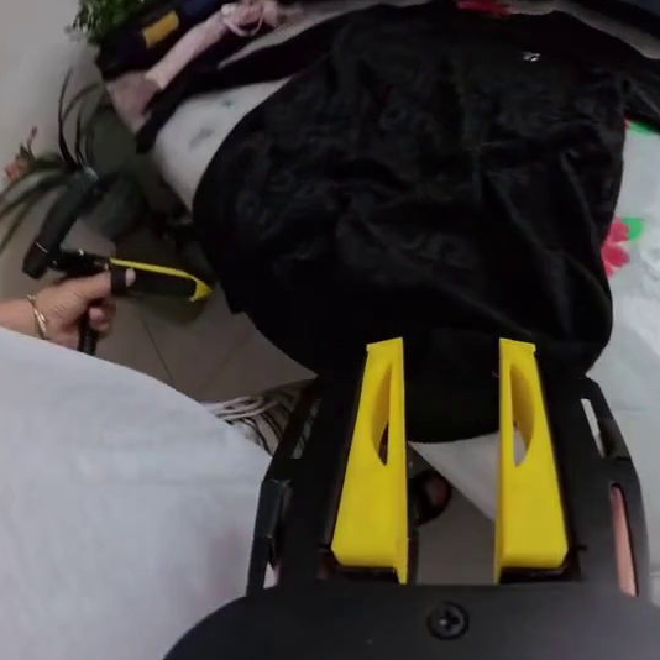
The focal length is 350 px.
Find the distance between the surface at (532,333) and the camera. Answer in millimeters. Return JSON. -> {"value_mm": 200}
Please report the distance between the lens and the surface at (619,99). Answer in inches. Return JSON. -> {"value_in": 9.4}
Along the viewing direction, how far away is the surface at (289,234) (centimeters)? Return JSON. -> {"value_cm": 31.6}
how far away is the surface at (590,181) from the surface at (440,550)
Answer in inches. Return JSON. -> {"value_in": 38.2}
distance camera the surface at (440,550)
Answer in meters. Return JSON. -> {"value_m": 0.825}
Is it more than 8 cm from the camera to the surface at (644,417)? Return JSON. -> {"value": true}
